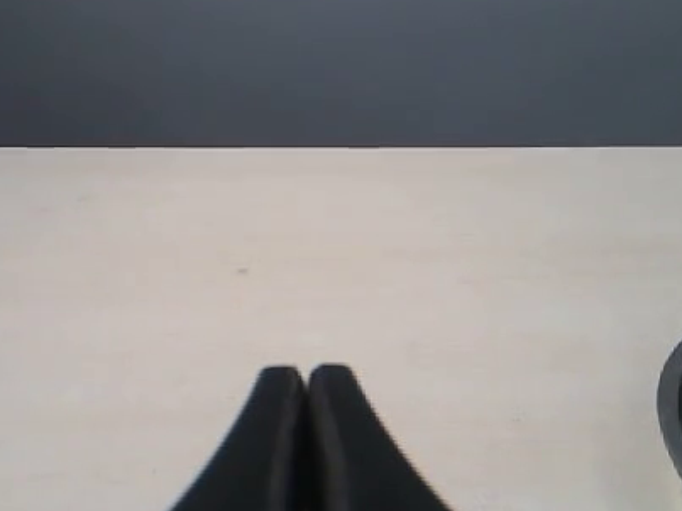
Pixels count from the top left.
Operator: The pale tabletop seen at column 11, row 280 or the spot at column 0, row 154: which one is nearer the camera?
Robot: the pale tabletop seen at column 11, row 280
Operator: The spot at column 493, row 105 or the spot at column 439, row 263: which one is nearer the camera?
Robot: the spot at column 439, row 263
Operator: The spot at column 610, row 48 or the spot at column 176, row 354: which one is nearer the camera?
Robot: the spot at column 176, row 354
Operator: Checking: how far is the spot at column 102, row 366 from my camera right now? A rough figure will do.
Robot: 44 cm
Operator: How far from the camera would you say the spot at column 632, row 461 is? A rough figure will do.
Robot: 40 cm
